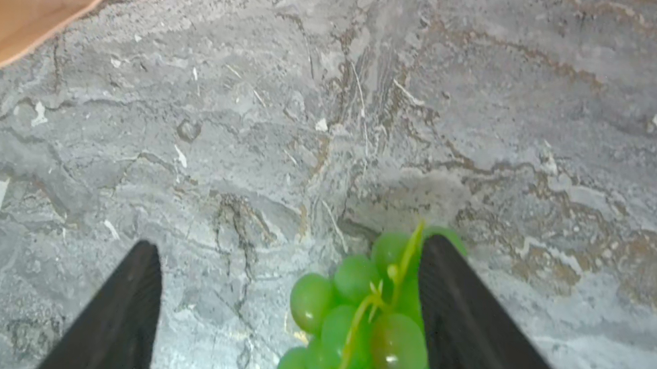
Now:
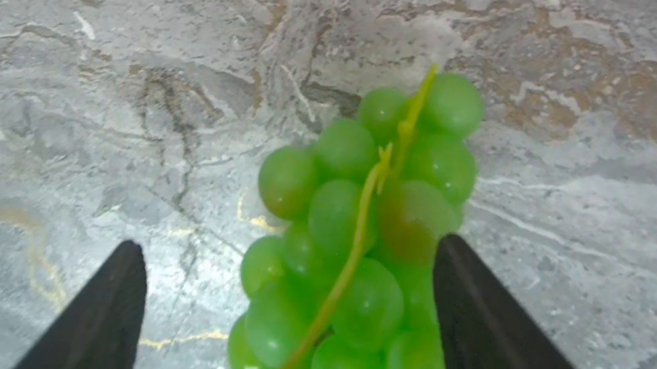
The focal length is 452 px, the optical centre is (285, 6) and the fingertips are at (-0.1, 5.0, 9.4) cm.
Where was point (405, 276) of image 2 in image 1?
out of view
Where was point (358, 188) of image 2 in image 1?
[352, 314]
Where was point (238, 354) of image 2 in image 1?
out of view
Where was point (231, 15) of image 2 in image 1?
[286, 157]
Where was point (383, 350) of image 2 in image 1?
out of view
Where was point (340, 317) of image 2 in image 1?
out of view
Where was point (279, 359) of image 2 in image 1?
out of view
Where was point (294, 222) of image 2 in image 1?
[314, 336]
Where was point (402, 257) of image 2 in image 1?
out of view
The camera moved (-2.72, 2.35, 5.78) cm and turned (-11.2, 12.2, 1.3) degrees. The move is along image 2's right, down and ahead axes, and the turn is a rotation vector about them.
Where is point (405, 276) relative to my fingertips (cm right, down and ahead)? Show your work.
Match in image 1: out of view, so can't triangulate
Estimated depth: about 10.9 cm
Right of the camera: about 2.9 cm
Down from the camera: about 6.1 cm
Offset = (right, down, depth) - fingertips = (2.9, 6.1, 10.9) - (-0.1, 5.0, 9.4) = (3.0, 1.1, 1.5) cm
Would the fingertips close on that exact spot? maybe
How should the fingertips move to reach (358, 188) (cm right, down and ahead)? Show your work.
Match in image 1: (352, 314)
Lens distortion: small
Corrected for the turn = (352, 314) rotated by (11.2, -12.2, -1.3) degrees = (258, 196)
Parallax in x = 258 - 358 = -100 px
Pixels from centre = 258 - 285 = -27 px
Depth = (focal length * move right - pixels from centre * move ahead) / parallax = (452 * (-2.72) - (-27) * 5.78) / (-100) = (-1229.44 - (-156.06)) / (-100) = -1073.38 / (-100) = 10.7 cm
Right of the camera: about 1.7 cm
Down from the camera: about 4.1 cm
Offset = (right, down, depth) - fingertips = (1.7, 4.1, 10.7) - (-0.1, 5.0, 9.4) = (1.8, -0.9, 1.3) cm
Would the fingertips close on that exact spot? no
